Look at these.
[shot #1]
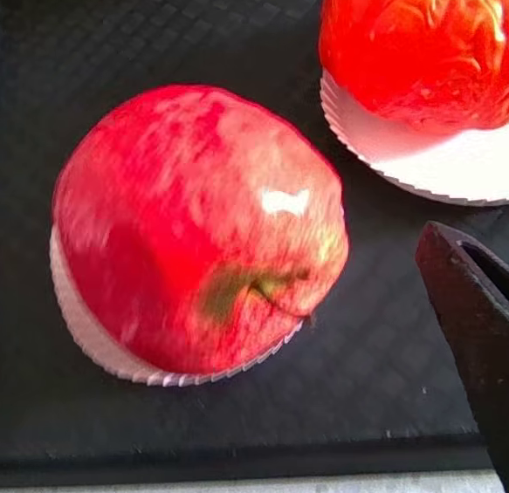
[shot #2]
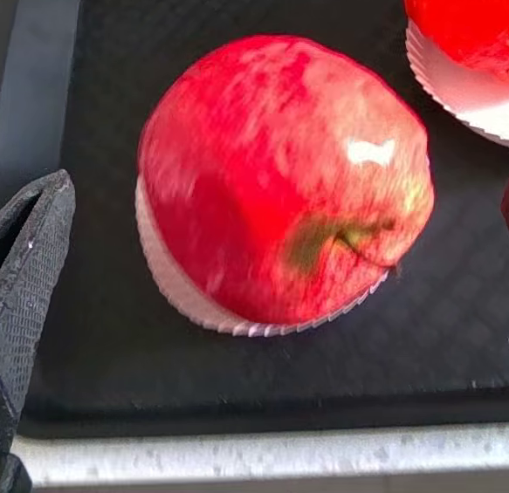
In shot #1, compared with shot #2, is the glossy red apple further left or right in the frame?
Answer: left
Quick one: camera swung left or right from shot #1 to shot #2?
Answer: left
